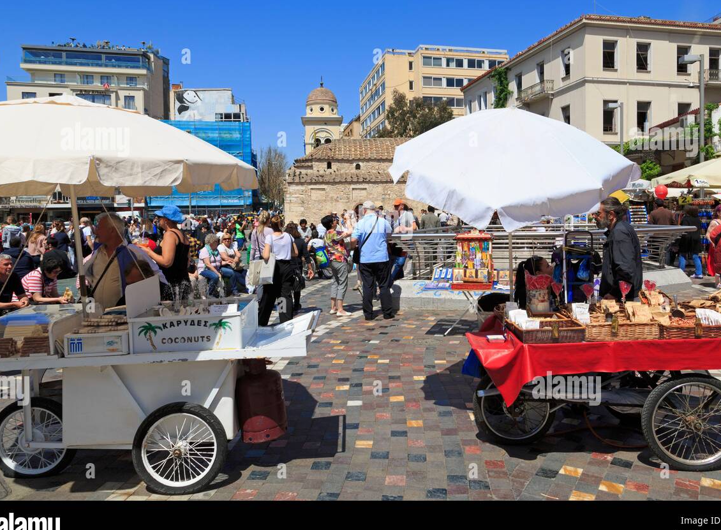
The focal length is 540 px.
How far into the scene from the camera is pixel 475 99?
51058 millimetres

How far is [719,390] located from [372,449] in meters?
2.68

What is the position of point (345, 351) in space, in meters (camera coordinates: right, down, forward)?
(-0.21, 1.20, 7.62)

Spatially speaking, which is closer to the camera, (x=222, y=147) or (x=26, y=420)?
(x=26, y=420)

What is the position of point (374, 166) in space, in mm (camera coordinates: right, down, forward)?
(1111, -7912, 43158)

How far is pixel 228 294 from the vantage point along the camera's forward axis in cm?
1237

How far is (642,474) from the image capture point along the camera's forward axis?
3.95 m

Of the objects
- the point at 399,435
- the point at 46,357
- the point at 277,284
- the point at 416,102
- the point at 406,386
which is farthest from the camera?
the point at 416,102

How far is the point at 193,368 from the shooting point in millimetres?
3989

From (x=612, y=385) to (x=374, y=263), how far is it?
17.1 feet

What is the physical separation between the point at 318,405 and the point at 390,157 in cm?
3886

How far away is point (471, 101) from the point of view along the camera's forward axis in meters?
52.0

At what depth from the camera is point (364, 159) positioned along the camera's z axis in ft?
142

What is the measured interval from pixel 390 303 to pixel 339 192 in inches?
1200

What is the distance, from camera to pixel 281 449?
4.63 metres

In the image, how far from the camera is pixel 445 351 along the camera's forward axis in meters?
7.33

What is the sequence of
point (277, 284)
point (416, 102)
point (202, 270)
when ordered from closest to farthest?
1. point (277, 284)
2. point (202, 270)
3. point (416, 102)

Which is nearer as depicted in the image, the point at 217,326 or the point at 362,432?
the point at 217,326

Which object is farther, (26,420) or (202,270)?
(202,270)

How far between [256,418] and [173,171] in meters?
1.90

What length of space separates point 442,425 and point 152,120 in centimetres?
362

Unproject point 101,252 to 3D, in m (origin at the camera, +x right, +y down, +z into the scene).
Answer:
(-2.27, -0.11, 4.84)

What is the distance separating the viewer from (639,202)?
18.6 metres
